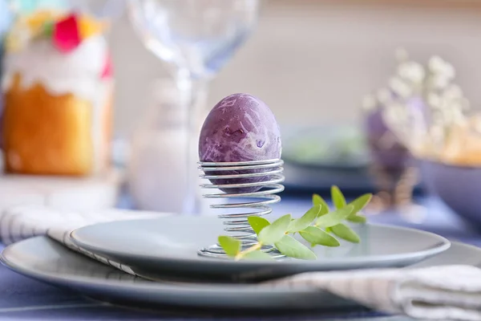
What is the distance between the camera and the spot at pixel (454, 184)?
94.9cm
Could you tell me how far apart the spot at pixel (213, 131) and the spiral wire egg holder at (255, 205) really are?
5.5cm
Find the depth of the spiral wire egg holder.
67.5cm
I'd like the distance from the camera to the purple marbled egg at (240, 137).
64.5cm
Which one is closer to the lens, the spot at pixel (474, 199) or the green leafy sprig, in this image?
the green leafy sprig
